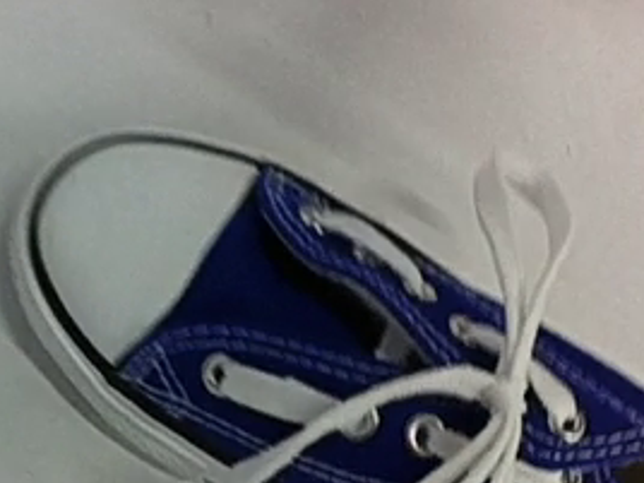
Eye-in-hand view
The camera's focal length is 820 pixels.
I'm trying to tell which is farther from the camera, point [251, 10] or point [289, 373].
point [251, 10]
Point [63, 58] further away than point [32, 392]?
yes
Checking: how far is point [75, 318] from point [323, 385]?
~6.5 centimetres
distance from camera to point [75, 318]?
~19.9 centimetres
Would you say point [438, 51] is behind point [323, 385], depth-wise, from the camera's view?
yes
